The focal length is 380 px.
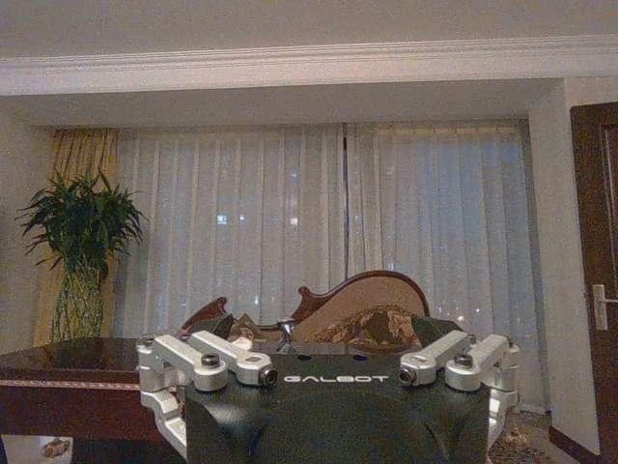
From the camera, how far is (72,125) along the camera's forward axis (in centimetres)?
318.9

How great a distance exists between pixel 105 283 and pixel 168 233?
66.8cm

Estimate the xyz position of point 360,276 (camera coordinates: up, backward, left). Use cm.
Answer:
(-28.6, -253.3, -37.3)

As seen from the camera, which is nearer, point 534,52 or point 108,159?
point 534,52

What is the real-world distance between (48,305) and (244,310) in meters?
1.65

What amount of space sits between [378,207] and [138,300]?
2.22 meters

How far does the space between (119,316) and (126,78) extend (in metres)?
1.95

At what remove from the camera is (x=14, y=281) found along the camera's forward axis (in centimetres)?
298.6

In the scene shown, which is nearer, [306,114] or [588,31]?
[588,31]

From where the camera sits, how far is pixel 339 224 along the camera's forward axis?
322.9 cm

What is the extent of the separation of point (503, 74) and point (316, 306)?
190.0cm

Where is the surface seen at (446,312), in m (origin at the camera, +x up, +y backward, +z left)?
(-0.635, -3.049, -1.147)

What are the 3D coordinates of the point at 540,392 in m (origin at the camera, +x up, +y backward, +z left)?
(-1.242, -2.925, -1.841)

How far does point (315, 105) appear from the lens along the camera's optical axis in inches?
110.16

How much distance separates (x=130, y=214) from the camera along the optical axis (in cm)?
275.6

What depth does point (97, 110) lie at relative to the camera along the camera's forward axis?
2878 mm

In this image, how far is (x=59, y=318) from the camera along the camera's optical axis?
245.9 cm

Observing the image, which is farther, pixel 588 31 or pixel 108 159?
pixel 108 159

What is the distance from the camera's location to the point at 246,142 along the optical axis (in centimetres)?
338.7

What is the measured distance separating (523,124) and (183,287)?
325.3 centimetres

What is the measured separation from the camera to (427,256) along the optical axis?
3.15 m
